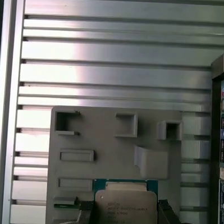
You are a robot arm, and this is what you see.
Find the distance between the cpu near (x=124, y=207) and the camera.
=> 14.8 centimeters
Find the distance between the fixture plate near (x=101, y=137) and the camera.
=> 36.9 centimeters
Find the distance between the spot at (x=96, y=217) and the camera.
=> 14.8 centimeters
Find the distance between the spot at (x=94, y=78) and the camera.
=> 38.7 centimeters
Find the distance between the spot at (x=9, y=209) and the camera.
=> 36.2 centimeters
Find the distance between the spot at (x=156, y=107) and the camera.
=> 38.1 centimeters
